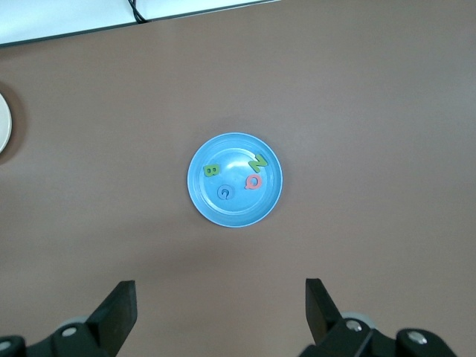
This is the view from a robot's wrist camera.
[INFO] the blue plate @ (235, 174) width (real) (centimetres): 19.7
